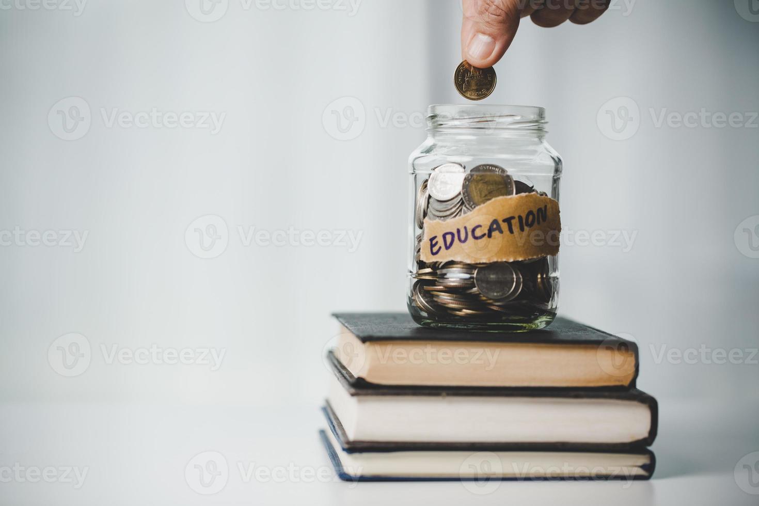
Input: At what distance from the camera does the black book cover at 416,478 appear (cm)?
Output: 50.5 cm
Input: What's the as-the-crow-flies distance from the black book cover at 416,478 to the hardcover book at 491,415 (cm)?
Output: 4.6 cm
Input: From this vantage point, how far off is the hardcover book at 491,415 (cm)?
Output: 50.4 cm
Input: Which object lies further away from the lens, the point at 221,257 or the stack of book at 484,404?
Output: the point at 221,257
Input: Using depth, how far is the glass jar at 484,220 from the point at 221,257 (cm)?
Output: 26.0 cm
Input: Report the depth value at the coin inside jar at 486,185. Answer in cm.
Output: 52.8 cm
